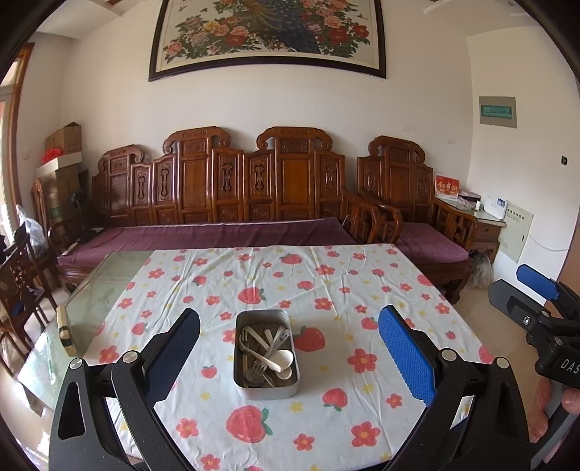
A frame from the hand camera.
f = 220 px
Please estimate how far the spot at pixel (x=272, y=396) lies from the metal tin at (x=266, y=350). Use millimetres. 116 millimetres
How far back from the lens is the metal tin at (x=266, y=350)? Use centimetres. 44.7 centimetres
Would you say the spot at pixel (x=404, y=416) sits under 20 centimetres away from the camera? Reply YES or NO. NO
